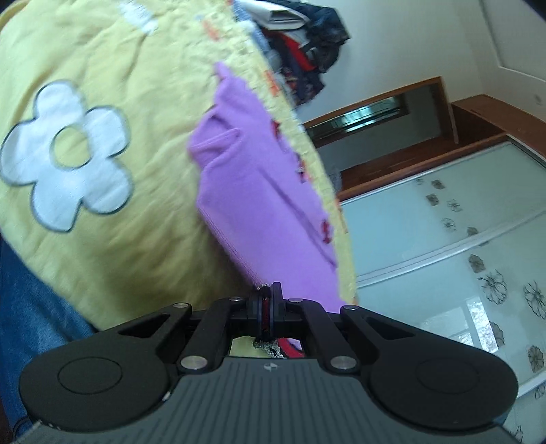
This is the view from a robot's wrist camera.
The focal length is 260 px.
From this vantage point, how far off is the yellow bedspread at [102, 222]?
13.7cm
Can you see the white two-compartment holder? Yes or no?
no
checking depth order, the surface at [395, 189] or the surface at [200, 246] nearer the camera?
the surface at [200, 246]
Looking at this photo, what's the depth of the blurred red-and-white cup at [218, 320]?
no blurred red-and-white cup visible
